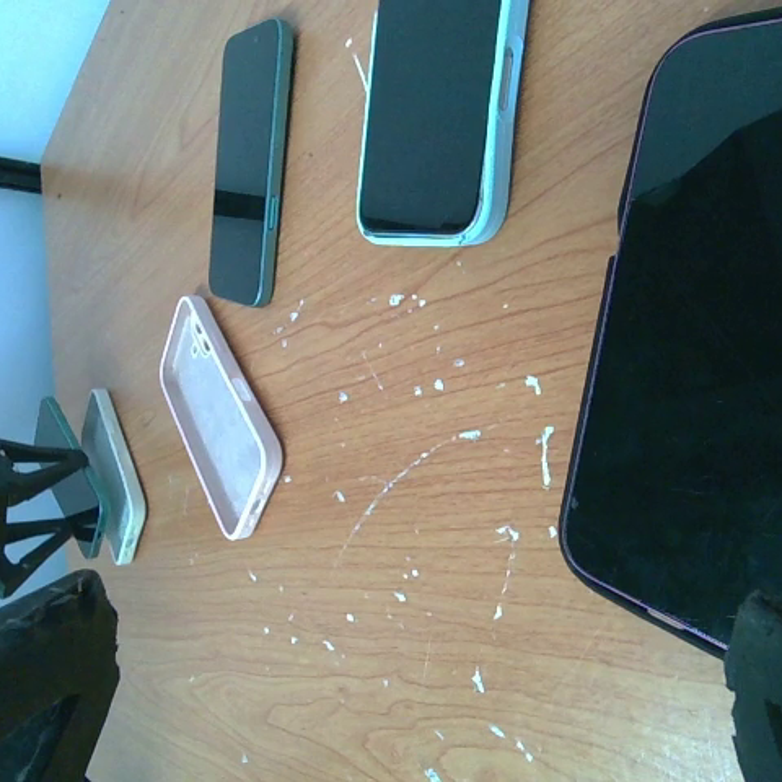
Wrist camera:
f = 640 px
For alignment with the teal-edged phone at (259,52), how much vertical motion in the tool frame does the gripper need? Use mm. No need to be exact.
A correction of 75 mm up.
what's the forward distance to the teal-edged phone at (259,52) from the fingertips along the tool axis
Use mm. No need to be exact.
I'd say 302 mm.
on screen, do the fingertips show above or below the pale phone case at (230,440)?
In the 2D image, the fingertips are below the pale phone case at (230,440).
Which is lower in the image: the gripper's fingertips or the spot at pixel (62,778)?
The spot at pixel (62,778) is lower in the image.
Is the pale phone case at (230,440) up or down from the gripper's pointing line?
You'd move down.
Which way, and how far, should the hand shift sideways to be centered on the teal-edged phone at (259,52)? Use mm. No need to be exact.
My estimate is 87 mm to the left.
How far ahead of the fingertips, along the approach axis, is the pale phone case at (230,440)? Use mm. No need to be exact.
246 mm.
